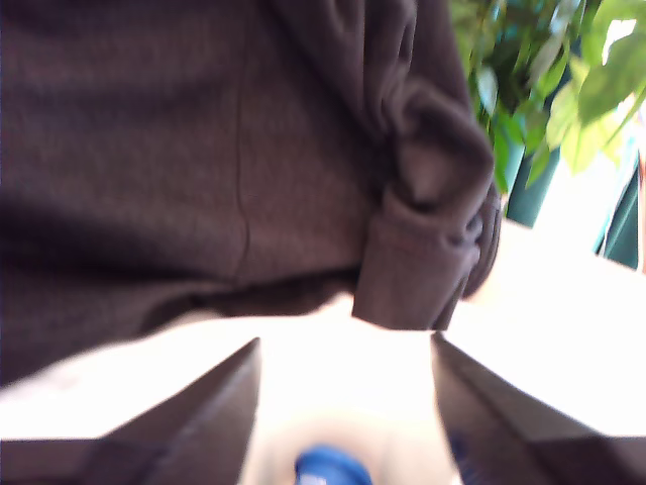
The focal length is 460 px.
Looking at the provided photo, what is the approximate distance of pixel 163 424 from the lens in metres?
0.085

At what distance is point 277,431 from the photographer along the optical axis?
0.851 ft

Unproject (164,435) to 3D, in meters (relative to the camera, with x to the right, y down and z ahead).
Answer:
(-0.028, 0.034, 0.080)

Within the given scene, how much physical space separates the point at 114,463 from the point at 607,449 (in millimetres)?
64

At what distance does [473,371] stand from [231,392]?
0.179ft

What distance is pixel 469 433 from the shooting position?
10.0 centimetres

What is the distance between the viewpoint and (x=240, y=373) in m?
0.109

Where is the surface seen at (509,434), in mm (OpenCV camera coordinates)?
(33, 35, 82)

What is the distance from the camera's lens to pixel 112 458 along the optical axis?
0.062 metres

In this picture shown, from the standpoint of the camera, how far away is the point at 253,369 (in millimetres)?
118

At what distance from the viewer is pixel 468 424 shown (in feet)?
0.327

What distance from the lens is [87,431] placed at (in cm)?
24.6

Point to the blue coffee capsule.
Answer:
[332,468]
